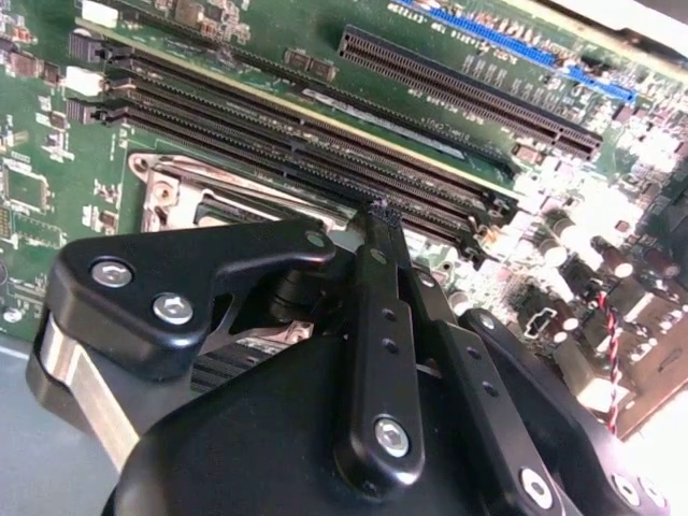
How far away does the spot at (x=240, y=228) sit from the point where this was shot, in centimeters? 10.3 cm
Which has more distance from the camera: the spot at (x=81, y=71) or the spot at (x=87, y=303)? the spot at (x=81, y=71)
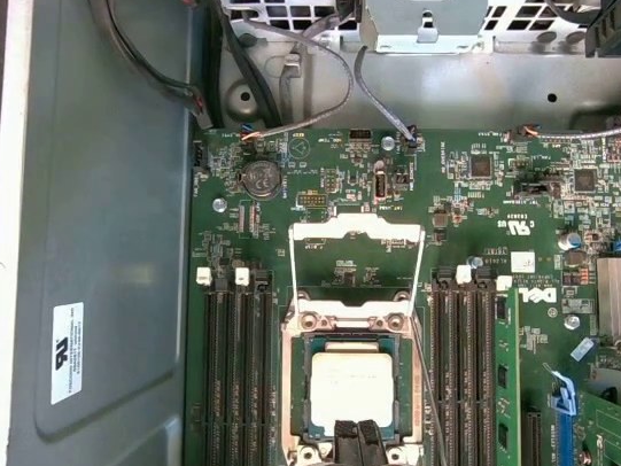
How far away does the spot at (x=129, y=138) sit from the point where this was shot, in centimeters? 19.1 cm
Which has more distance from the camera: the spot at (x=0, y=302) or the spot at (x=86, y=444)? the spot at (x=86, y=444)
